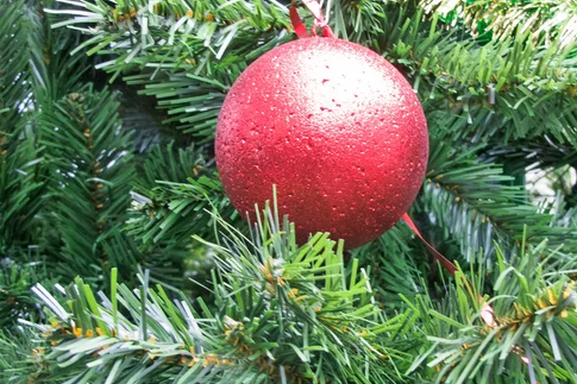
- Do you know how wide the red christmas ornament is in millimetres? Return JSON.
- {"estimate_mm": 77}
